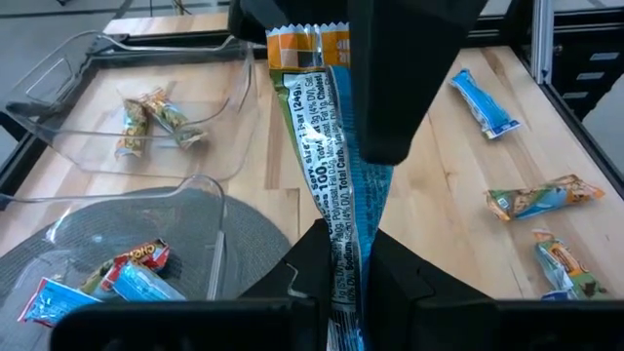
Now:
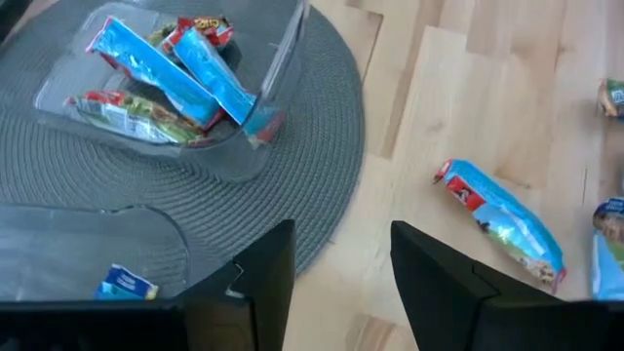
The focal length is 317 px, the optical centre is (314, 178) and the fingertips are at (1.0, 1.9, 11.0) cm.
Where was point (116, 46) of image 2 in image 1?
[51, 308]
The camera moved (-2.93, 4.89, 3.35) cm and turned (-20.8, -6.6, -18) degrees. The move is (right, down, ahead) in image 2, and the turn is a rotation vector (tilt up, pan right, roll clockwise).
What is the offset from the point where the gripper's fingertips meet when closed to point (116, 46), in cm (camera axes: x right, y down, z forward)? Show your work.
Match in image 1: (51, 308)
Lens distortion: small
With the camera's turn undone = (51, 308) rotated by (20.8, 6.6, 18) degrees = (107, 112)
Shift in y = 112 - 46 = 66 px
Pixels from centre = 112 - 178 = -66 px
Depth = (focal length * move down - pixels from centre * move ahead) / shift = (317 * 4.89 - (-66) * 3.35) / 66 = (1550.13 - (-221.1)) / 66 = 1771.23 / 66 = 26.8 cm
Right of the camera: about -17.0 cm
Down from the camera: about -11.3 cm
Offset = (right, down, depth) - fingertips = (-17.0, -11.3, 26.8) - (1.0, 1.9, 11.0) = (-18.0, -13.2, 15.8) cm
Would the fingertips close on that exact spot? no
